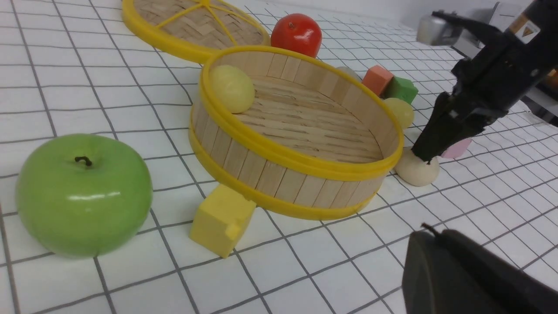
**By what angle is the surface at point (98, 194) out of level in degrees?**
~37°

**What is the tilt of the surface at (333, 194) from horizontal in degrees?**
~88°

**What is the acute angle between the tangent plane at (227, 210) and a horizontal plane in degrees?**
~1°

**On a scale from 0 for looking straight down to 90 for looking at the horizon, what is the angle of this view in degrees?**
~55°

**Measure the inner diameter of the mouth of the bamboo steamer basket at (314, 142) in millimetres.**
~209mm

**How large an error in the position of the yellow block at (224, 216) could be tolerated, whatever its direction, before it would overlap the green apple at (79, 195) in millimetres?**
~36mm

